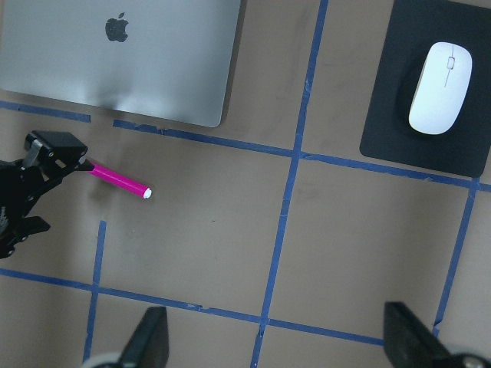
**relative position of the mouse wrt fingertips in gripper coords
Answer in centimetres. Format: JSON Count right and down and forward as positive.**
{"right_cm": 22.6, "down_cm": -15.8, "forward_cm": 28.5}

